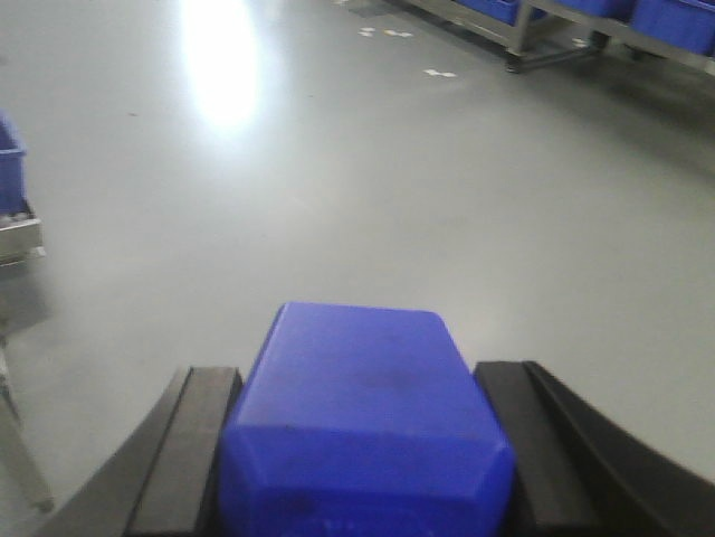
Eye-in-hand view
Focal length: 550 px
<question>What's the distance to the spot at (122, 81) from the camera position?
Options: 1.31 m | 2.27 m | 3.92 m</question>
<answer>2.27 m</answer>
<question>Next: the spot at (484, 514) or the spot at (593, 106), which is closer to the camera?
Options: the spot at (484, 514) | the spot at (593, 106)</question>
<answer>the spot at (484, 514)</answer>
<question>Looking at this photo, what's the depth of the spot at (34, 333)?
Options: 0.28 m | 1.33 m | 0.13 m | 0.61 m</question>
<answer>1.33 m</answer>
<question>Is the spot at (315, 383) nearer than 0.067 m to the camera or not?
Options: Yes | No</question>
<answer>No</answer>
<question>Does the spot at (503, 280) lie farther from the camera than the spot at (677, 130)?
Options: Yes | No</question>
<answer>No</answer>
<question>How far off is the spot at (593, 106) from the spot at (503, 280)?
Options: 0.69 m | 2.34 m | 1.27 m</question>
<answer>1.27 m</answer>
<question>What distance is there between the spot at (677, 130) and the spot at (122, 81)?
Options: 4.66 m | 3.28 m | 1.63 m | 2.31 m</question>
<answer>2.31 m</answer>
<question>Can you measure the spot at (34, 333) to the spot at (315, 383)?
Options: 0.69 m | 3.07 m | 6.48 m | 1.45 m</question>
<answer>1.45 m</answer>
